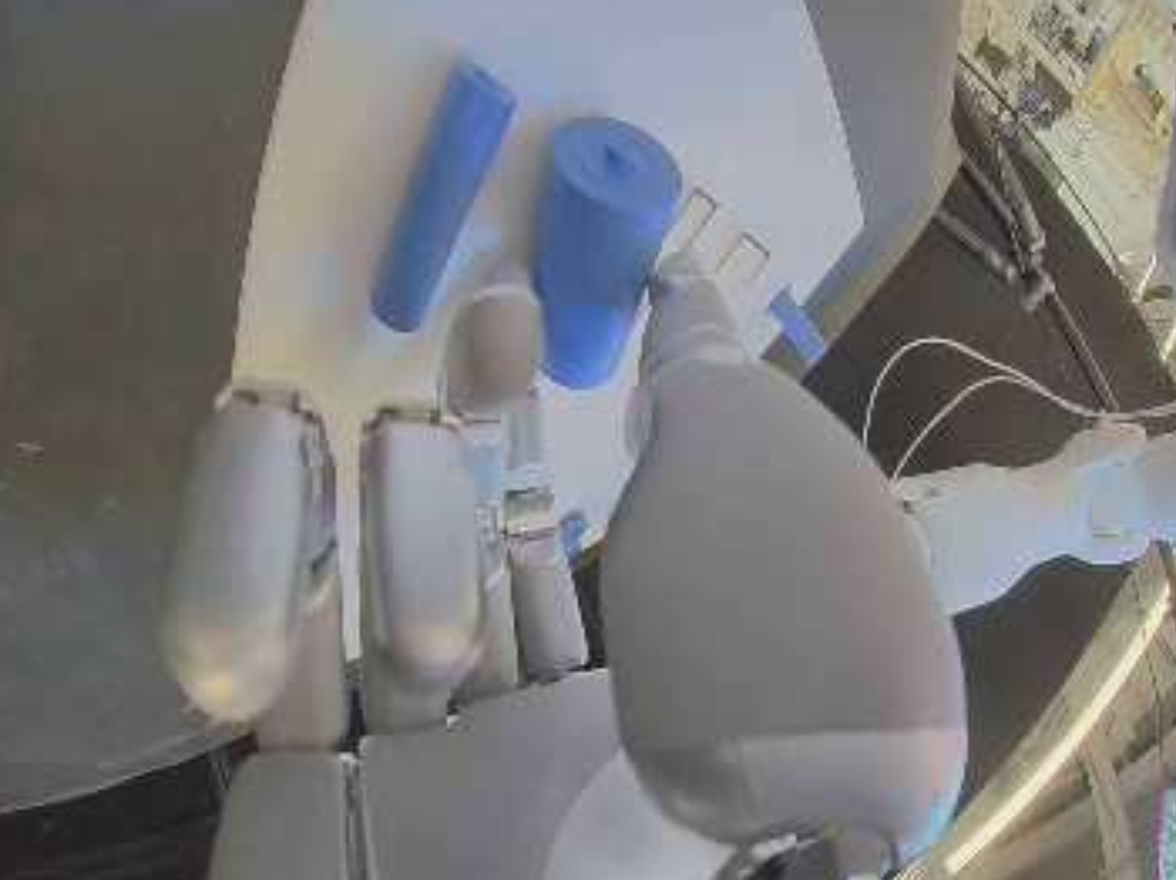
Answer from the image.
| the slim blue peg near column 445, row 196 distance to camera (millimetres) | 83 |
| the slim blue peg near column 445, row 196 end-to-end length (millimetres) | 49 |
